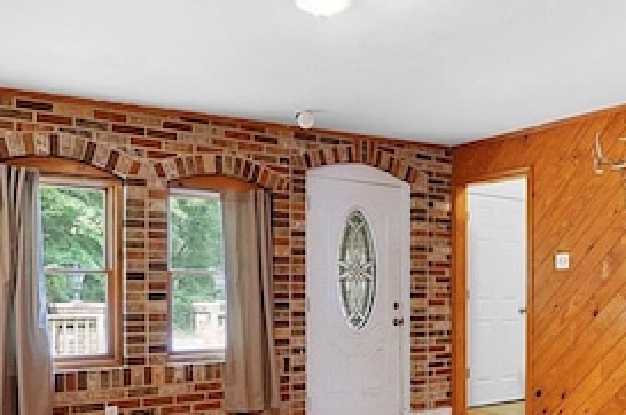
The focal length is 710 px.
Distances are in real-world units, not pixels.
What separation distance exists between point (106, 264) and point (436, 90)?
247 centimetres

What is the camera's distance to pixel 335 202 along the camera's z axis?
583 centimetres

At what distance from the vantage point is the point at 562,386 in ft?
16.4

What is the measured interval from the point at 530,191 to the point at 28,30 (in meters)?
3.55

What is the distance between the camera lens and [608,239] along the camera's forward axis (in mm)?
4730

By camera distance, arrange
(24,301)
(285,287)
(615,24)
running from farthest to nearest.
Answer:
(285,287)
(24,301)
(615,24)

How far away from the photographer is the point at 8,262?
459cm

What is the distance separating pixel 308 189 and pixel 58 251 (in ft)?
6.07

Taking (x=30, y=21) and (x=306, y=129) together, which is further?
(x=306, y=129)

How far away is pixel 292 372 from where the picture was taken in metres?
5.45

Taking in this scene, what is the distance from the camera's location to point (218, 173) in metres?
5.34

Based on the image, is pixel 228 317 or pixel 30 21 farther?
pixel 228 317

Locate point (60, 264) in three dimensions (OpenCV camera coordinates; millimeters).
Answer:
(-1586, 395, 4878)

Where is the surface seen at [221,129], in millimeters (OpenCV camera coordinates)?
(-628, -543, 5413)

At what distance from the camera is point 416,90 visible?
4506 millimetres

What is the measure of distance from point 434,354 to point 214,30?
3616 mm

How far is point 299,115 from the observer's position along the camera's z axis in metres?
5.11

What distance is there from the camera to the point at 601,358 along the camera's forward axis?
468cm

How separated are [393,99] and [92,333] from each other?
2.52 metres

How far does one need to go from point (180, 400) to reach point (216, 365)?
1.13 feet

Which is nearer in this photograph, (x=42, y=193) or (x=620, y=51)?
(x=620, y=51)

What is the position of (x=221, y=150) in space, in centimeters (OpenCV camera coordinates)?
(-63, -39, 538)

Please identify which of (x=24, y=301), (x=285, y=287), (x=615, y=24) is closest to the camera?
(x=615, y=24)
